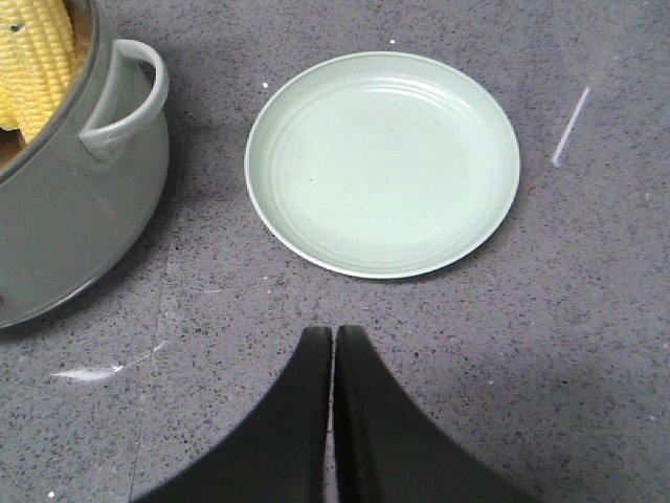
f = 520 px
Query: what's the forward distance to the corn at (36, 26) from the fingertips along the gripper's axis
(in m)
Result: 0.215 metres
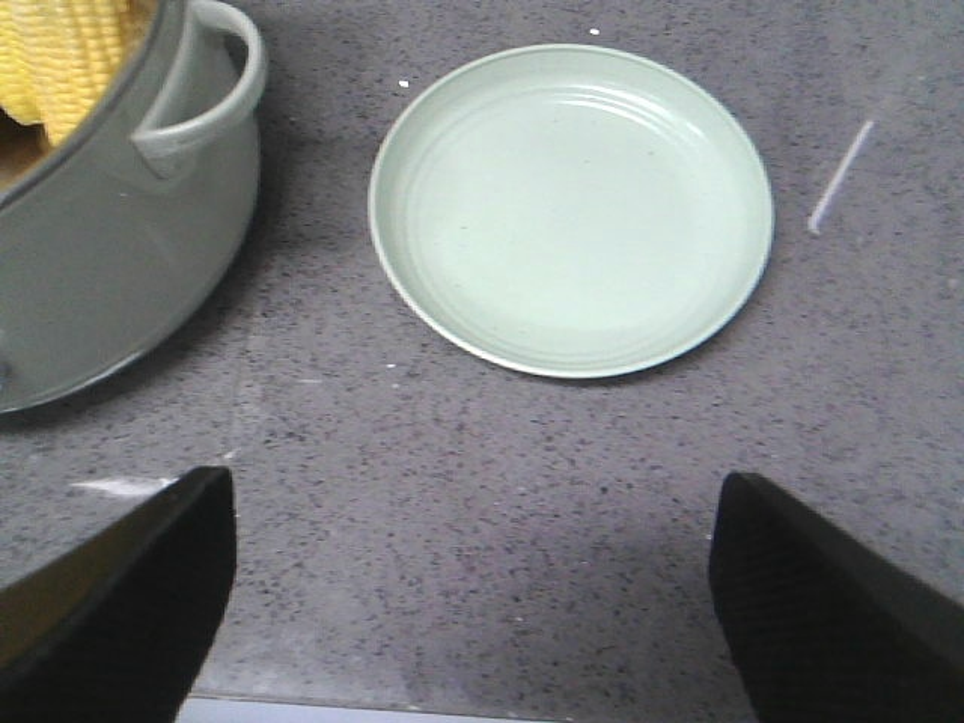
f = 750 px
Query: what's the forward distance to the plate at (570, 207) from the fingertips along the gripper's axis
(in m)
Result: 0.288 metres
